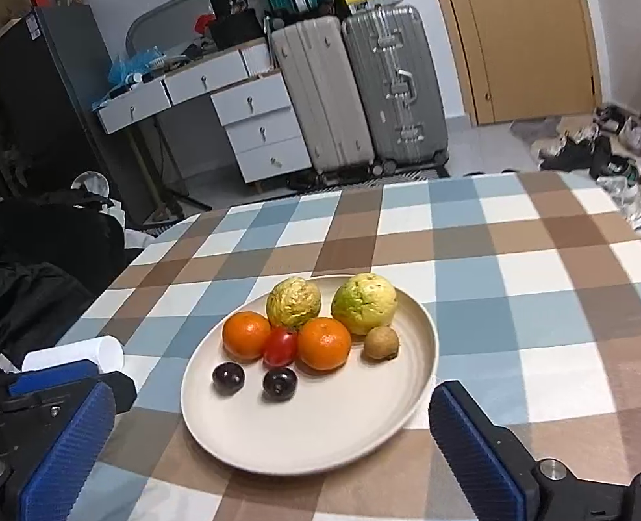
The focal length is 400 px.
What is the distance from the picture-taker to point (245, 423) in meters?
0.274

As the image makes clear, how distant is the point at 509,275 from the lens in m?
0.342

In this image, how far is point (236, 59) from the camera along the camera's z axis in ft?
5.272

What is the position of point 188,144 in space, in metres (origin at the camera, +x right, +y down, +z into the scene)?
(-0.777, -0.706, 2.238)

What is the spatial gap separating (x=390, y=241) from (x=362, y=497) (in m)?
0.292

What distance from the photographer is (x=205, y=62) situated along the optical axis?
5.272 feet

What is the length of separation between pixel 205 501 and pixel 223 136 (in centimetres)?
220.5

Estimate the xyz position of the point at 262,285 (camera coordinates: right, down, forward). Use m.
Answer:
(-0.063, 0.028, 0.436)

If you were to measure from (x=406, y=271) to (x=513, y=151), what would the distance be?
164.6 cm

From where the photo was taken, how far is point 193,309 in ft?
1.415

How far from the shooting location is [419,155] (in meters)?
1.720

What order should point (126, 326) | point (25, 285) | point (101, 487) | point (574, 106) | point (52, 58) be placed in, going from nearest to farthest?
point (101, 487), point (126, 326), point (25, 285), point (52, 58), point (574, 106)

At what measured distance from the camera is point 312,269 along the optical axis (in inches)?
17.32

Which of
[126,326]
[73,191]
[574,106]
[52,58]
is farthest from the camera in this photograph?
[574,106]

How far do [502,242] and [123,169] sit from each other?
2150mm

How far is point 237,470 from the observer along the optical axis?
24.3 centimetres

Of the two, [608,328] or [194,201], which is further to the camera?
[194,201]

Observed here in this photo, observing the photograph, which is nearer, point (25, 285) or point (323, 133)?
point (25, 285)

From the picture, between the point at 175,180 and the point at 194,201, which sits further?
the point at 175,180

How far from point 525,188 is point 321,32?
135.7cm

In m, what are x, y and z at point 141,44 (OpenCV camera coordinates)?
(-1.014, -1.300, 1.937)

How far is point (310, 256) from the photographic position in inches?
18.21

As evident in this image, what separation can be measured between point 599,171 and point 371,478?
4.868 feet
